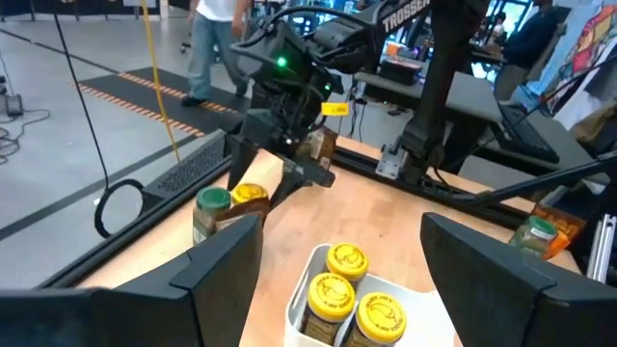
lens-to-spot at pixel <93, 207> distance: 160 cm.
lens-to-spot at pixel <59, 57> distance: 318 cm.
lens-to-spot at pixel <373, 297> distance: 32 cm.
